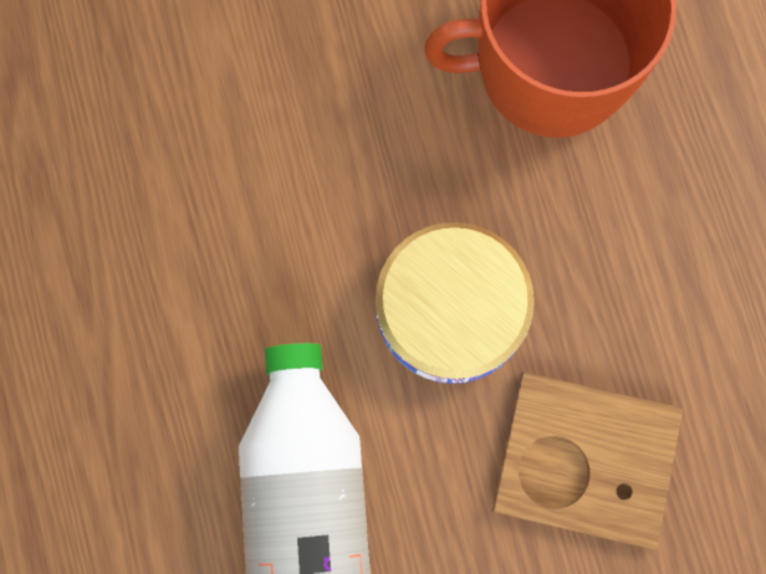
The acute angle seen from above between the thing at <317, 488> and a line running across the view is 85°.
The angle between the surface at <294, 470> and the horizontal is 2°.
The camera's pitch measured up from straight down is 10°.
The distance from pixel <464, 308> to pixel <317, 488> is 12 cm.
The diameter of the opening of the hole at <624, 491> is 1 cm.
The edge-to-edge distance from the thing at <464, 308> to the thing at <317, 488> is 3 cm.
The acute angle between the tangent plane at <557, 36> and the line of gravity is 90°.
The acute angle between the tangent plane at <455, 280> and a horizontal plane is 0°.
